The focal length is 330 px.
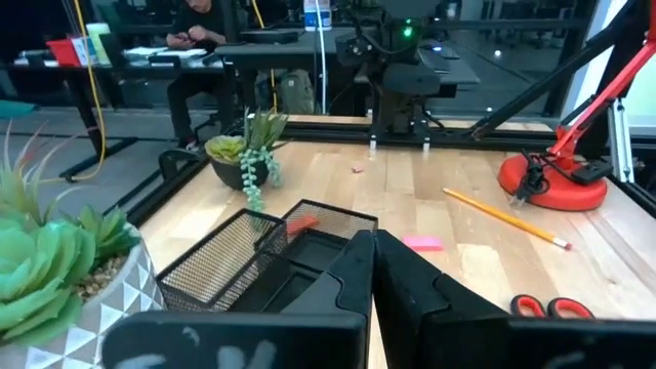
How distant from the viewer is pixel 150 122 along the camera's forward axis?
3257mm

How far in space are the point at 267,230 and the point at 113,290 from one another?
13.6cm

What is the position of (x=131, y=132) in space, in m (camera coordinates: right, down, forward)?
(-1.816, -0.503, 3.002)

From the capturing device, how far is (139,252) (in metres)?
0.229

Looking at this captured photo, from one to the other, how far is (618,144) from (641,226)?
182 mm

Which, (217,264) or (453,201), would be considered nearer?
(217,264)

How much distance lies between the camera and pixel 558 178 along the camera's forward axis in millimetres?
486

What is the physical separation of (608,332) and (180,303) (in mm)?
250

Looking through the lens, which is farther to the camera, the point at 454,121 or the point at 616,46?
the point at 454,121

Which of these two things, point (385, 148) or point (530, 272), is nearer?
point (530, 272)

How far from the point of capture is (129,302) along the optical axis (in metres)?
0.210

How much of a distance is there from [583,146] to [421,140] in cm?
28.9

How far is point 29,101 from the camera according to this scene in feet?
11.826

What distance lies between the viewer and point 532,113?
290.6 cm

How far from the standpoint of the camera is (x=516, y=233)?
431 mm

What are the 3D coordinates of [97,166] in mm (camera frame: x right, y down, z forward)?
(-1713, -157, 2415)

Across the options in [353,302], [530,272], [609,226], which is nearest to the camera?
[353,302]

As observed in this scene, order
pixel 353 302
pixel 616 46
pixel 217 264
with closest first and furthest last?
pixel 353 302 < pixel 217 264 < pixel 616 46

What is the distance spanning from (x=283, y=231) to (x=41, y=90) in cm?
460.7

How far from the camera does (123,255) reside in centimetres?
23.5

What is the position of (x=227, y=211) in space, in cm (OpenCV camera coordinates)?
(-15.5, 3.5, 49.3)

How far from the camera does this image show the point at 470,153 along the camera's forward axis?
0.646 m

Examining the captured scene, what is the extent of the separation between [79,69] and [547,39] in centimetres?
401.0
